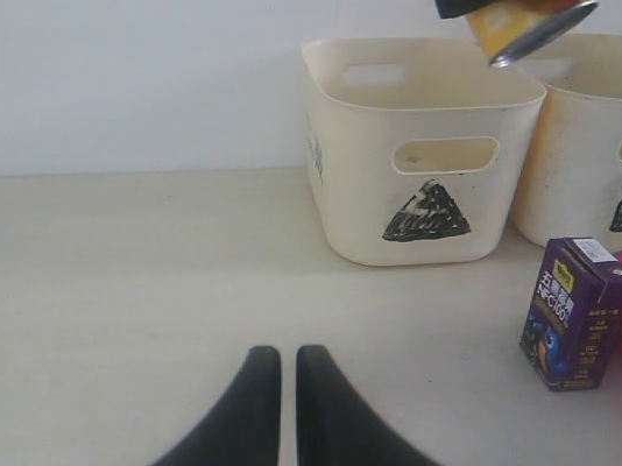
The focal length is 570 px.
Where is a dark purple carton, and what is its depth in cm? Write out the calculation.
Position in the image: (585, 290)
Endpoints: (556, 390), (598, 242)
Apparent size = √((598 − 556)² + (390 − 242)²) = 154 px
True size ≈ 9.8 cm
Distance from the camera = focal length × true size / apparent size = 570 × 9.8 / 154 = 36.3 cm
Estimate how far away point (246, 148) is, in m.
0.684
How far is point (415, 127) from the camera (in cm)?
41.5
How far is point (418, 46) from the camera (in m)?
0.630
